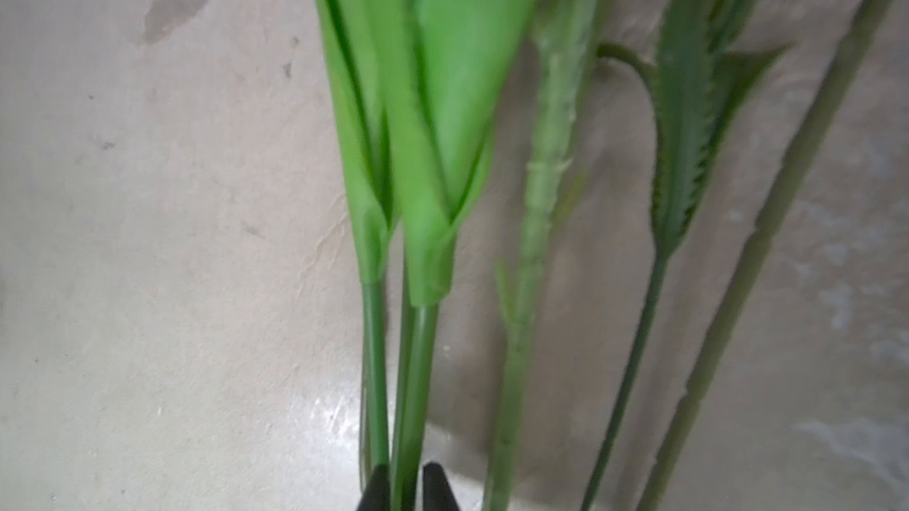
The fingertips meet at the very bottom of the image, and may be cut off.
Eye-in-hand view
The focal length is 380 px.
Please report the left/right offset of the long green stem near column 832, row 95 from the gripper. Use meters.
Maybe 0.095 meters to the right.
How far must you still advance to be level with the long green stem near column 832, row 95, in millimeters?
31 millimeters along the approach axis.
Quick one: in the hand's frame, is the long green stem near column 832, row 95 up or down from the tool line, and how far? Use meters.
You'd move 0.084 meters up.
